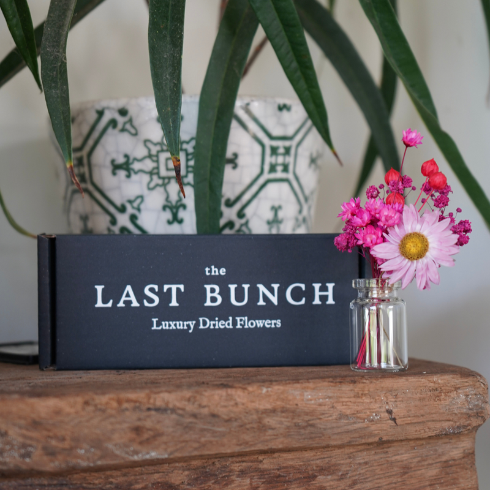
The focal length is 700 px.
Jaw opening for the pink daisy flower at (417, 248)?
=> 46 mm
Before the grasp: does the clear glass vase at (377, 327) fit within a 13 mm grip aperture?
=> no
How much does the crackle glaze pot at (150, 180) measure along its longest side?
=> 165 mm
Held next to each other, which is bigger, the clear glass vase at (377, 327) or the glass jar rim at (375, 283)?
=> the clear glass vase
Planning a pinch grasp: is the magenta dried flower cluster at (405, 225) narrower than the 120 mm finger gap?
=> yes
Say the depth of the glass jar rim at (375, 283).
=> 398 mm
